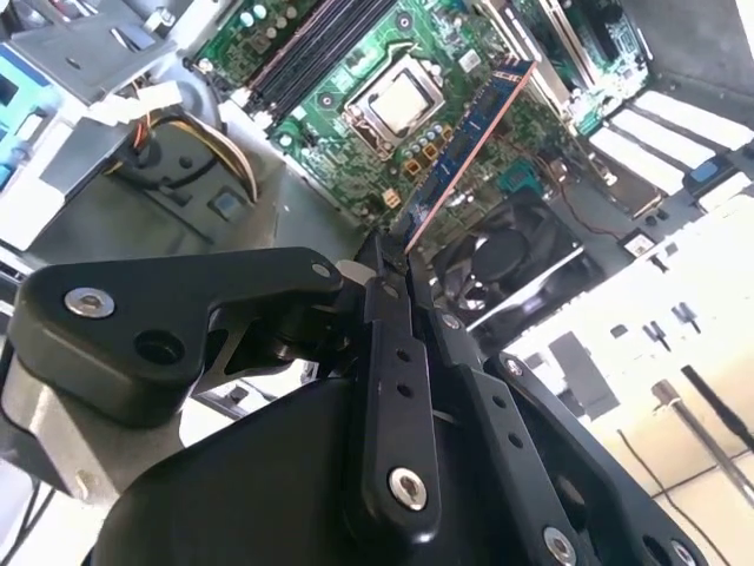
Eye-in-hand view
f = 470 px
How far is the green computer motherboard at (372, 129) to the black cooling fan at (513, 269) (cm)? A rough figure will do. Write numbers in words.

fifteen centimetres

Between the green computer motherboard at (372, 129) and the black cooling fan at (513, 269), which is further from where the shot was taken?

the green computer motherboard

